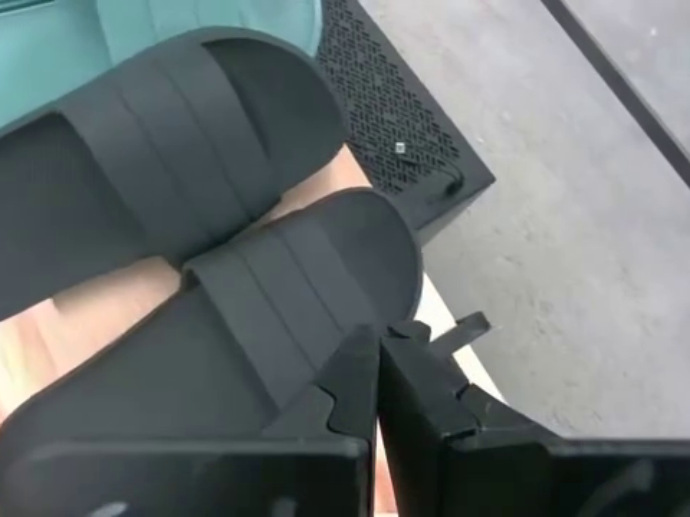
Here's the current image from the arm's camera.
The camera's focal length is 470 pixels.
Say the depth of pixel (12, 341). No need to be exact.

Approximately 37 centimetres.

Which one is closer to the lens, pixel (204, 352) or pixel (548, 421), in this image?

Pixel (204, 352).

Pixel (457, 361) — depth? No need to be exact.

Approximately 42 centimetres.

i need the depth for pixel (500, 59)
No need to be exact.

Approximately 159 centimetres.

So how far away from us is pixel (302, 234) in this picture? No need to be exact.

Approximately 23 centimetres.

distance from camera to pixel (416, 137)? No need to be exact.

Approximately 79 centimetres.

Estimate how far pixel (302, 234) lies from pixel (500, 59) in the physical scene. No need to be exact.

Approximately 161 centimetres.

